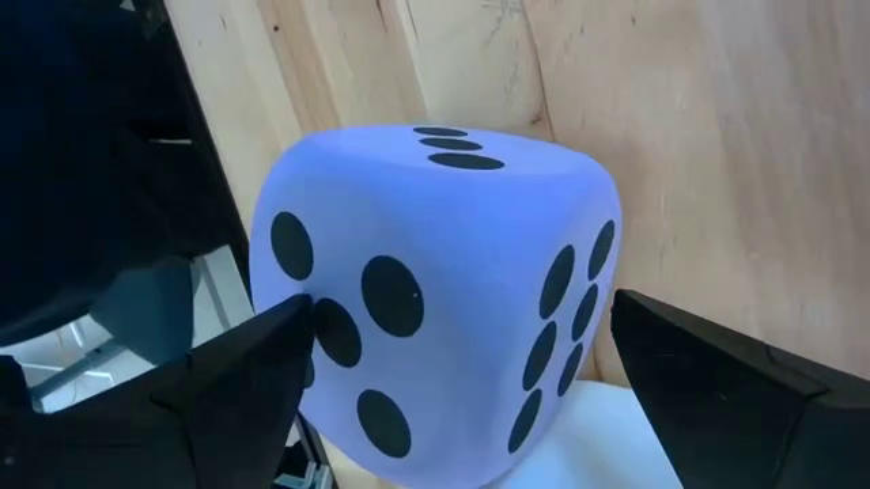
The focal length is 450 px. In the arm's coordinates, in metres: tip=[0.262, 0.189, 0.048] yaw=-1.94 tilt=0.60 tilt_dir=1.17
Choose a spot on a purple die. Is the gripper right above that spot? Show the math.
Purple die: pixel (435, 272)
Going straight down, the gripper lands at: (475, 316)
Error right in the picture: about 0.006 m (as if seen from straight overhead; perspective puts the point's pixel left of the landing spot)
Error up in the picture: about 0.023 m
Picture right, in the arm's axes = (cos(yaw), sin(yaw)) = (cos(-1.94), sin(-1.94)) = (-0.361, -0.933)
Picture up, in the arm's axes = (-sin(yaw), cos(yaw)) = (0.933, -0.361)
Move = error right * picture right + error up * picture up = 0.006 * (-0.361, -0.933) + 0.023 * (0.933, -0.361) = (0.019, -0.014) m
New position = tip + move = (0.262, 0.189) + (0.019, -0.014) = (0.281, 0.175) m
Distance to move = sqrt(0.019^2 + (-0.014)^2) = 0.024 m
Lined up (within 0.02 m)? 0.024 >= 0.02, so no
